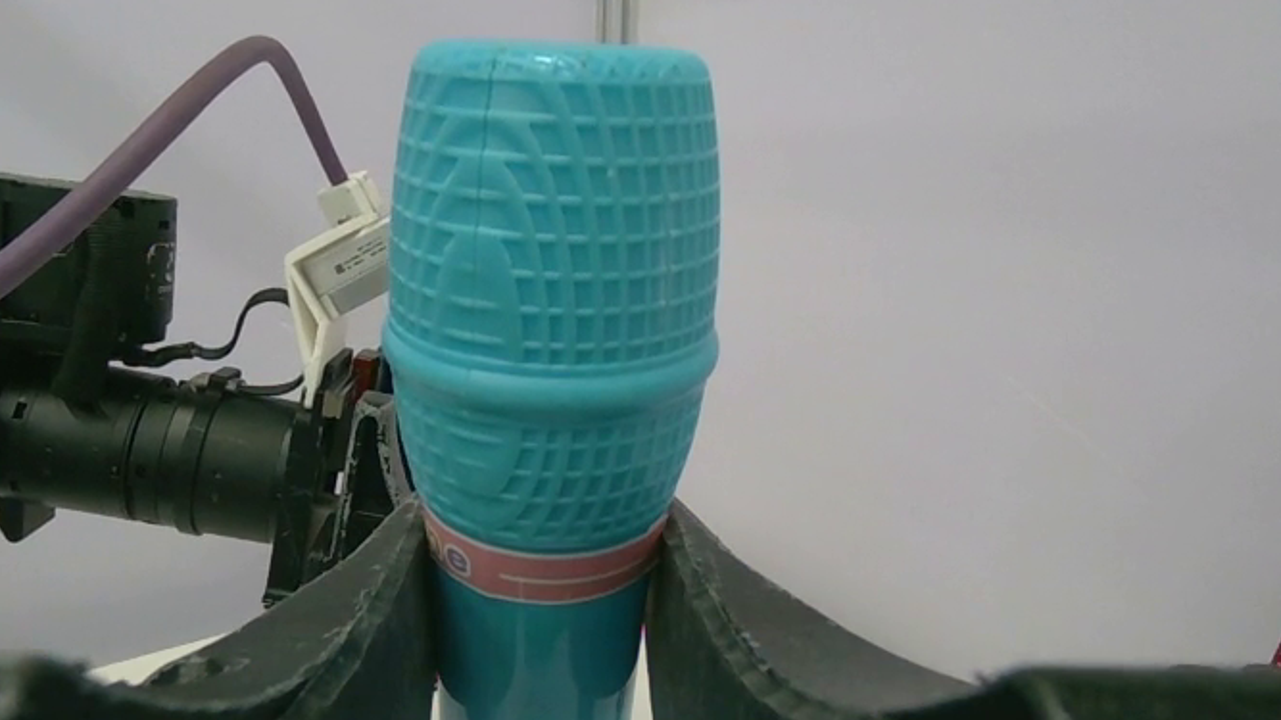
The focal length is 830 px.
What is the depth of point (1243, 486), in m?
0.446
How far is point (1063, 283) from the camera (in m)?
0.508
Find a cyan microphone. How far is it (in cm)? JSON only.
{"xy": [552, 346], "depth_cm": 9.3}
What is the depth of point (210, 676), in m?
0.070
